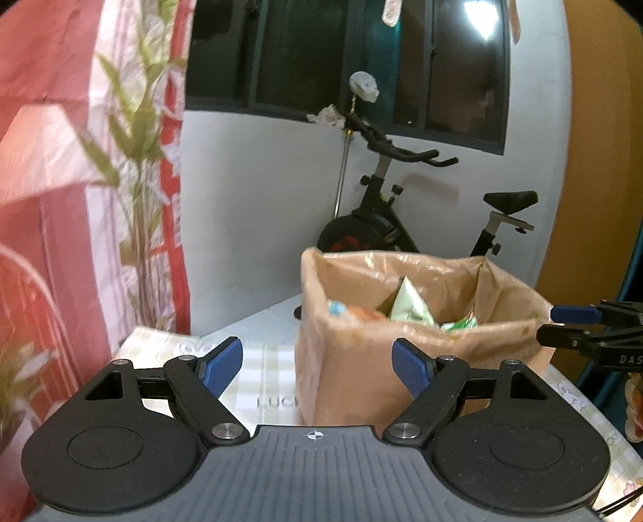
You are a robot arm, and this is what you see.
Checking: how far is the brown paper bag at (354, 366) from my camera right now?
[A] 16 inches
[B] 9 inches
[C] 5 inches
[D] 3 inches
B
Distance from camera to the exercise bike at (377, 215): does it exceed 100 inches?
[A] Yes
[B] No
B
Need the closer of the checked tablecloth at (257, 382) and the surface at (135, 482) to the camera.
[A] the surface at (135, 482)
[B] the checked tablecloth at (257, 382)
A
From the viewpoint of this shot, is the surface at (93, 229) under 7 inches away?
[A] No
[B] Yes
A
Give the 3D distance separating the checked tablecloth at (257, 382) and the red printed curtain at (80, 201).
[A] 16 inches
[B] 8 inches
A
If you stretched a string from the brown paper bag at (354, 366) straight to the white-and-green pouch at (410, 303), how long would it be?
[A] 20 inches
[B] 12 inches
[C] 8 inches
C
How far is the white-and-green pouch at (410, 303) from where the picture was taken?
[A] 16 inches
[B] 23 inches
A
